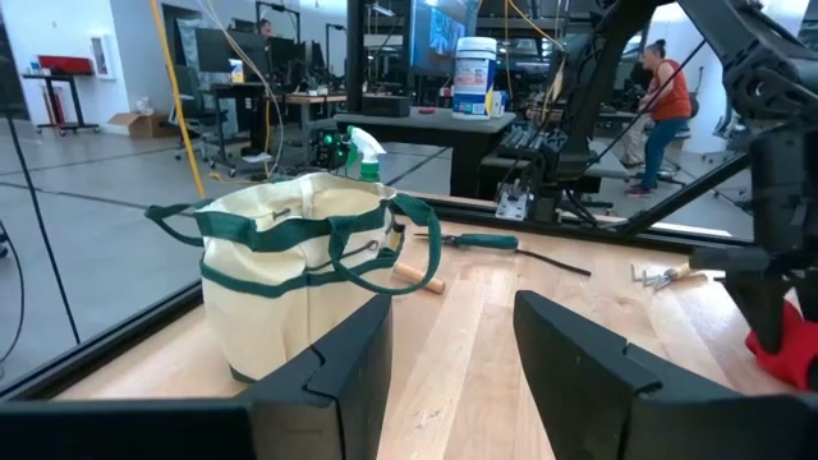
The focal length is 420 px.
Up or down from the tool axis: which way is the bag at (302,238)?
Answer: Down
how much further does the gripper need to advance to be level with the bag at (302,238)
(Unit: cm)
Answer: Around 20.5 centimetres
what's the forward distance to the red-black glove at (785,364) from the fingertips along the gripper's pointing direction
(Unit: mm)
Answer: Around 218 millimetres
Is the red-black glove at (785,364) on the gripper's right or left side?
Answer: Right
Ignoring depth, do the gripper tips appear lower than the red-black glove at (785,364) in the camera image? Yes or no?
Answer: No
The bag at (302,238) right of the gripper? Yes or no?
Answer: No
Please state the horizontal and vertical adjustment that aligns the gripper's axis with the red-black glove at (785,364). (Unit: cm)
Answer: Right by 33.2 centimetres and down by 18.6 centimetres
